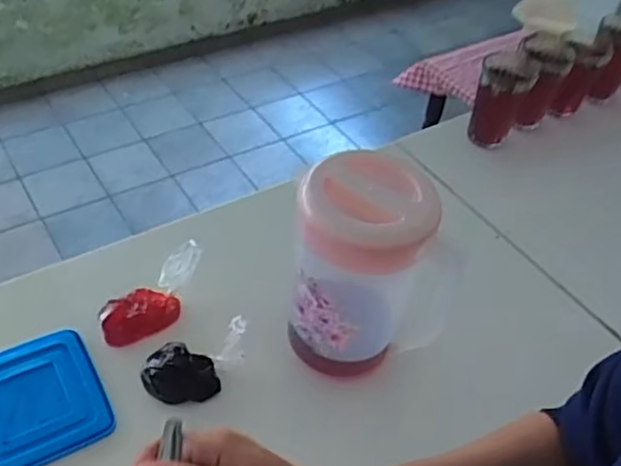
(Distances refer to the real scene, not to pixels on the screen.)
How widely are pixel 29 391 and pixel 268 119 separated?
65.50 inches

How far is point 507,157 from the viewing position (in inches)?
41.18

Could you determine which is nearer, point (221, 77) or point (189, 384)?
point (189, 384)

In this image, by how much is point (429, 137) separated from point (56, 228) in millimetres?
1200

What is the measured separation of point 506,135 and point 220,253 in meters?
0.492

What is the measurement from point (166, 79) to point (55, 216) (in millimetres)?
808

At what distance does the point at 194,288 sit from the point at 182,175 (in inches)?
48.87

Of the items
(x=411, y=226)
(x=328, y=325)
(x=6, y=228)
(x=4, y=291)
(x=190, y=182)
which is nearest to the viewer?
(x=411, y=226)

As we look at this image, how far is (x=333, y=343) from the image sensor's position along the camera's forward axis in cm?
66.4

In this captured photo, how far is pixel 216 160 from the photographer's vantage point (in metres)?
2.066

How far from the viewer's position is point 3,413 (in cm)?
64.3

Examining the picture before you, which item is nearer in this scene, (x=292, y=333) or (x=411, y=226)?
(x=411, y=226)

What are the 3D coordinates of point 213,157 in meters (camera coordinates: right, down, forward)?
(-0.302, -0.237, 2.082)

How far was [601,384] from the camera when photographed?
15.67 inches

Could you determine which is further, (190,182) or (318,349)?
(190,182)

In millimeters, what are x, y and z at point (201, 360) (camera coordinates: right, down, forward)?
(-113, 131, 688)

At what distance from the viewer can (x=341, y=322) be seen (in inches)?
25.18

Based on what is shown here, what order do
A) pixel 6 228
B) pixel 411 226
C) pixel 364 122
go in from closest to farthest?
pixel 411 226 < pixel 6 228 < pixel 364 122

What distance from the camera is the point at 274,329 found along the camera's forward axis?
84.6 cm

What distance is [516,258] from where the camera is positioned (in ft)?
2.800

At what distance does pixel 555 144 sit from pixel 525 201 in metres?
0.105

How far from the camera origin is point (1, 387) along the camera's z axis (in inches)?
26.07

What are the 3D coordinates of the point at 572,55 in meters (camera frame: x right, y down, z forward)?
(0.390, -0.264, 1.020)
